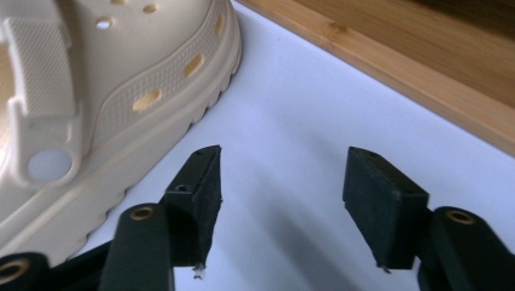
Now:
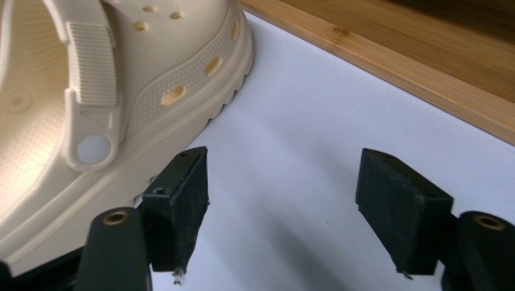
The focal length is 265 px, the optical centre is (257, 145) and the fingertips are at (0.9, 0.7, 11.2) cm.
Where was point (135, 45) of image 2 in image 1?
[99, 44]
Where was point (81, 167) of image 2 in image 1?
[36, 185]
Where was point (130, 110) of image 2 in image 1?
[95, 119]
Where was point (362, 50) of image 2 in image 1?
[360, 49]
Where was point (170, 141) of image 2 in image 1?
[145, 149]
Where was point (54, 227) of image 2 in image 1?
[8, 249]
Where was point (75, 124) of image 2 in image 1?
[23, 139]
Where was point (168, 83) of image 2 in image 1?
[140, 86]
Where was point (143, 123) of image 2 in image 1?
[112, 132]
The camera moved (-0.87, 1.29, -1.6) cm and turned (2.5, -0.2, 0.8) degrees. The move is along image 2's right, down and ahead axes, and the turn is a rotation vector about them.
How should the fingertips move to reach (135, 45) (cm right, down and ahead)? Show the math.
In image 1: (99, 44)
Lens distortion: small
Without the rotation = (99, 44) rotated by (-2.5, 0.2, -0.8) degrees = (101, 59)
Parallax in x = 101 - 135 = -34 px
Pixels from centre = 101 - 257 = -156 px
Depth = (focal length * move right - pixels from centre * move ahead) / parallax = (265 * (-0.87) - (-156) * (-1.6)) / (-34) = (-230.55 - 249.6) / (-34) = -480.15 / (-34) = 14.1 cm
Right of the camera = (x - centre x) * depth / focal length = (135 - 257) * 14.1 / 265 = -6.5 cm
Down from the camera = (y - centre y) * depth / focal length = (45 - 145) * 14.1 / 265 = -5.3 cm
From the fingertips = (right, down, depth) - fingertips = (-6.5, -5.3, 14.1) - (0.9, 0.7, 11.2) = (-7.4, -6.0, 2.9) cm
Between the fingers? no
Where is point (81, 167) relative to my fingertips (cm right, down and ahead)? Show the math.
In image 1: (36, 185)
Lens distortion: small
Without the rotation = (36, 185) rotated by (-2.5, 0.2, -0.8) degrees = (37, 200)
Parallax in x = 37 - 81 = -44 px
Pixels from centre = 37 - 257 = -220 px
Depth = (focal length * move right - pixels from centre * move ahead) / parallax = (265 * (-0.87) - (-220) * (-1.6)) / (-44) = (-230.55 - 352) / (-44) = -582.55 / (-44) = 13.2 cm
Right of the camera = (x - centre x) * depth / focal length = (81 - 257) * 13.2 / 265 = -8.8 cm
Down from the camera = (y - centre y) * depth / focal length = (167 - 145) * 13.2 / 265 = 1.1 cm
From the fingertips = (right, down, depth) - fingertips = (-8.8, 1.1, 13.2) - (0.9, 0.7, 11.2) = (-9.7, 0.4, 2.0) cm
Between the fingers? no
